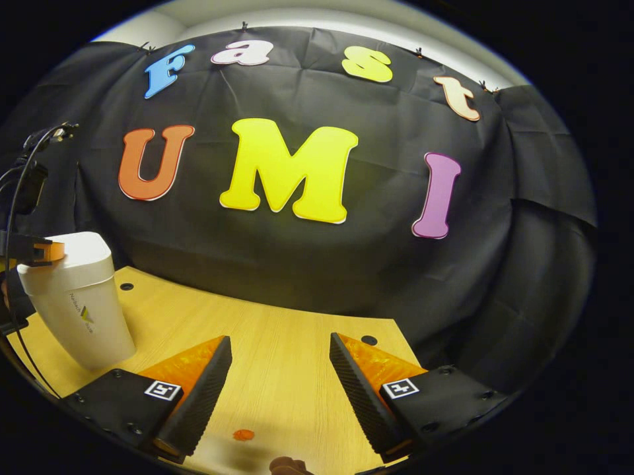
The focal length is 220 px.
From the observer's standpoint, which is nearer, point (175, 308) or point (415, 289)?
point (175, 308)

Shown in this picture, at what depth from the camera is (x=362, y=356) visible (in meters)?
0.111

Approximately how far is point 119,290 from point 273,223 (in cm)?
57.5

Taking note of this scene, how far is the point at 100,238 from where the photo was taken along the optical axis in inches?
9.93

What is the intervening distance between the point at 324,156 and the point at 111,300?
621mm

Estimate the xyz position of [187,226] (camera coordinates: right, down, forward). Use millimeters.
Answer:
(-387, -41, 553)

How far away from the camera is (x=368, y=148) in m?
0.541

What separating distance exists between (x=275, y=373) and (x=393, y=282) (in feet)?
1.482

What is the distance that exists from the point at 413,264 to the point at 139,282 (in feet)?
3.004

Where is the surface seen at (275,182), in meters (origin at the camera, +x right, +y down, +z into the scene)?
(-0.107, -0.169, 0.544)

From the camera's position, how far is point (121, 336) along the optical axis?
23.0cm

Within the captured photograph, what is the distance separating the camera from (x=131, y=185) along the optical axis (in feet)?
1.656

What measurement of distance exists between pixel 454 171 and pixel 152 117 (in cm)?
105.2

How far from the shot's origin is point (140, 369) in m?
0.230

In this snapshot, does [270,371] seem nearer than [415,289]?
Yes

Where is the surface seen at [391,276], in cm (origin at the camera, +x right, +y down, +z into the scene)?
(23.4, 13.5, 62.0)

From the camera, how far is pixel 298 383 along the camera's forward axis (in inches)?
13.64

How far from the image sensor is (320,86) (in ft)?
1.688

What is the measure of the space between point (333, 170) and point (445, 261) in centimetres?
47.9

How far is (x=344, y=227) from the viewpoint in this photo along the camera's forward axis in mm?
574

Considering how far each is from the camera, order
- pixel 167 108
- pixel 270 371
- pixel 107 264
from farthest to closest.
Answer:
pixel 167 108 > pixel 270 371 > pixel 107 264

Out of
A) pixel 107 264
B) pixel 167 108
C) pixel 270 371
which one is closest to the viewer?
pixel 107 264
